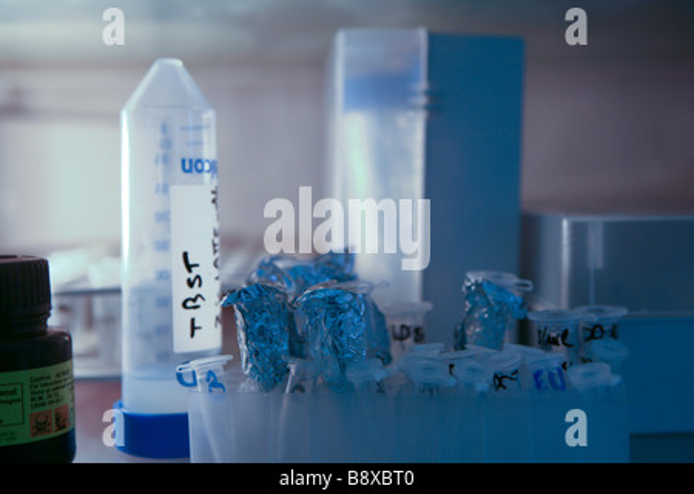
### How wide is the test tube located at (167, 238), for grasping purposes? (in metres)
Approximately 0.027 metres

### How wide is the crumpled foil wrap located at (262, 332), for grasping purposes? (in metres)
Approximately 0.016 metres

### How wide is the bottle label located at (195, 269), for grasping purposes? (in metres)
Approximately 0.014 metres

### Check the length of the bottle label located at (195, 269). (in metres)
Approximately 0.049 metres

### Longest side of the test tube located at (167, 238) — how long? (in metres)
Approximately 0.106 metres

